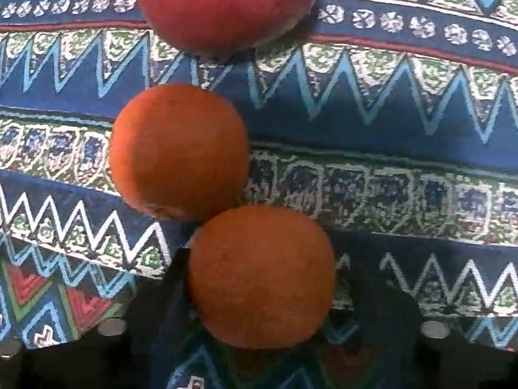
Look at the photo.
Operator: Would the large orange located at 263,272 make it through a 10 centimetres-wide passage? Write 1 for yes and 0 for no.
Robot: 1
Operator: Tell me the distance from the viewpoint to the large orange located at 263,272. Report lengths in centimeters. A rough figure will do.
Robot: around 9 centimetres
